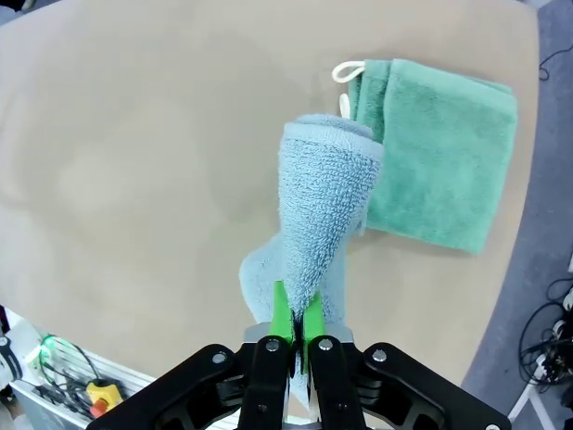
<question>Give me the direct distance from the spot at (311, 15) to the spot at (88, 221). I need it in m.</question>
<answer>0.403 m</answer>
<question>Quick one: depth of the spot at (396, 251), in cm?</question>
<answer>36.1 cm</answer>
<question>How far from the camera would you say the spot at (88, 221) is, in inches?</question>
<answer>17.0 in</answer>
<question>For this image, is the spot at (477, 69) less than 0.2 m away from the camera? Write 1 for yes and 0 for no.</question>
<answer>0</answer>
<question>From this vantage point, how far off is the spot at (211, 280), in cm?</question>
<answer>41.2 cm</answer>
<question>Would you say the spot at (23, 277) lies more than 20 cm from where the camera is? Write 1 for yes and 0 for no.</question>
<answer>1</answer>
